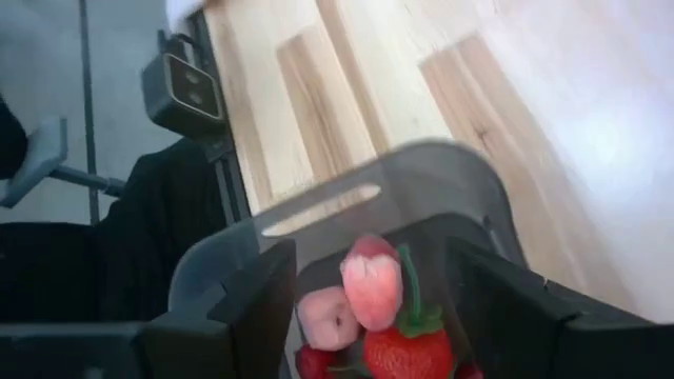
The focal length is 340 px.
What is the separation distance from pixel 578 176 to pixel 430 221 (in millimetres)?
72

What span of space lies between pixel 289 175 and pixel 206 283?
0.099 m

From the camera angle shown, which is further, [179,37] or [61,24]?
[61,24]

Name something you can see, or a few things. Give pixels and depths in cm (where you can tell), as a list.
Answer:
- strawberry (398, 354): 14.4 cm
- clear greyish tub (315, 211)

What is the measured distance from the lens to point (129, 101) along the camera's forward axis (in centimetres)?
179.7

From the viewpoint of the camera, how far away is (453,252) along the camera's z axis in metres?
0.099

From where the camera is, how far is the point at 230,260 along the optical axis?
0.506ft

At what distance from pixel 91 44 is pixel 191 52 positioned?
2417 mm

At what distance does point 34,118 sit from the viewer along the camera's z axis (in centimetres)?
216.2

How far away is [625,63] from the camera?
0.525ft

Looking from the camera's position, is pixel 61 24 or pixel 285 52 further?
pixel 61 24

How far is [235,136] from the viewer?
0.858 feet

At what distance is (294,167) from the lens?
9.11 inches

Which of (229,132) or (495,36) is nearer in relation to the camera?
(495,36)

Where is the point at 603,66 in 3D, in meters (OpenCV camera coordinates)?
(0.129, -0.060, 0.163)

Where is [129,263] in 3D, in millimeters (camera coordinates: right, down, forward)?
(-360, 125, 584)

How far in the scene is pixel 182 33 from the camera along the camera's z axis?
0.313 m

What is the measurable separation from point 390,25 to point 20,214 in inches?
104.71
